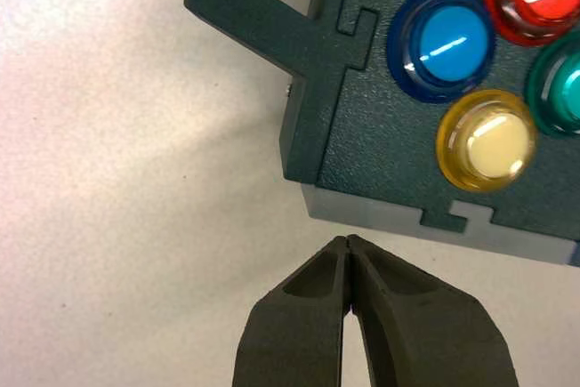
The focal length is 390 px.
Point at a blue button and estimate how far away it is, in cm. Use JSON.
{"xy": [455, 33], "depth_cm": 11.6}
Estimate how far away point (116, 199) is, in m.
0.203
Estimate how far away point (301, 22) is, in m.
0.116
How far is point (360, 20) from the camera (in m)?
0.118
